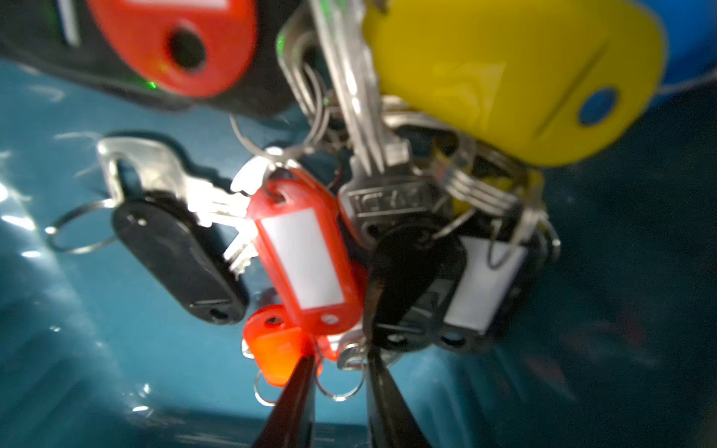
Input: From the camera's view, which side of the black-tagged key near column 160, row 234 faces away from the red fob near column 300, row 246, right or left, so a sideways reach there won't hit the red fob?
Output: left
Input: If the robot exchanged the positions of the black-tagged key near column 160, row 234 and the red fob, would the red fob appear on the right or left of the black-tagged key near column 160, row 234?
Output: left
